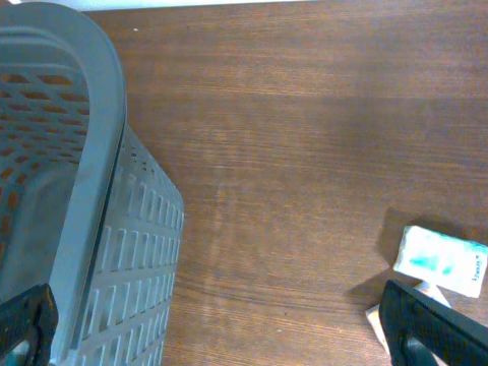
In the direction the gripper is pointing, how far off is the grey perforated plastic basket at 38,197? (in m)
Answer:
0.327 m
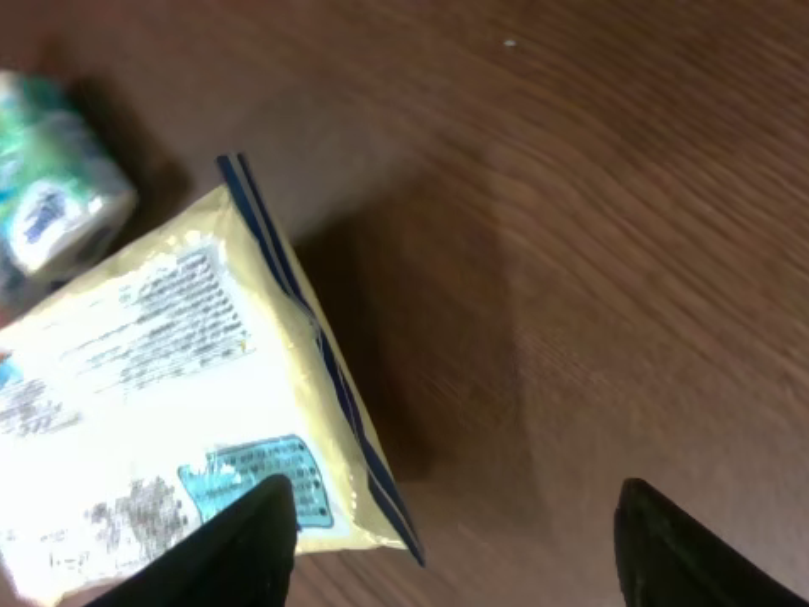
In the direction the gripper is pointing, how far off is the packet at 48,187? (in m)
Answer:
0.145 m
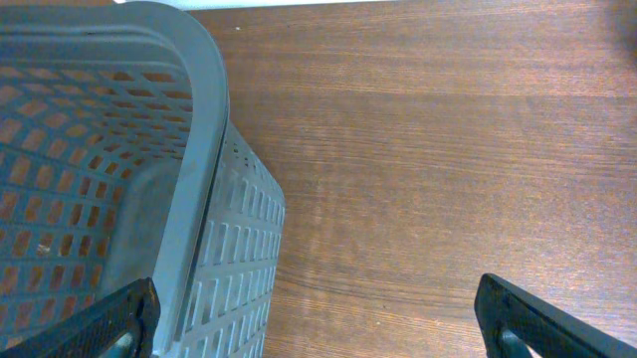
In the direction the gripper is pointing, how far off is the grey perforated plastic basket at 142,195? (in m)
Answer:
0.325 m
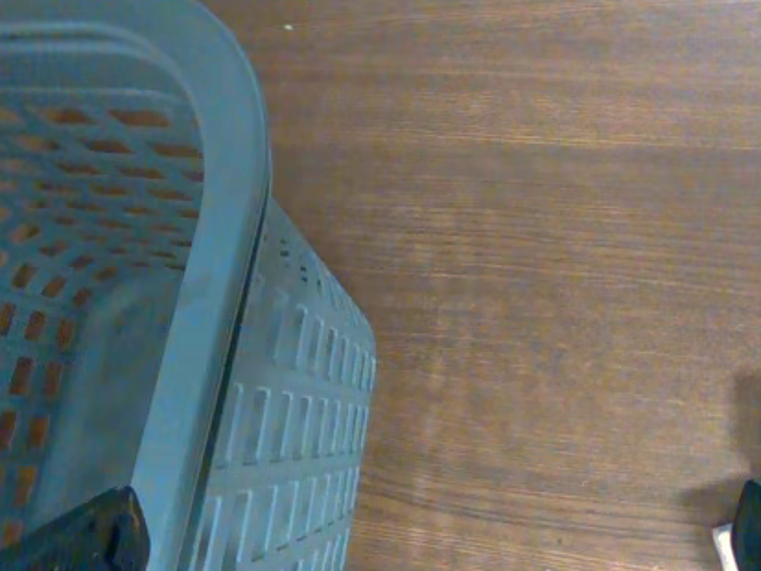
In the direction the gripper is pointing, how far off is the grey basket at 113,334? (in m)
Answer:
0.313 m
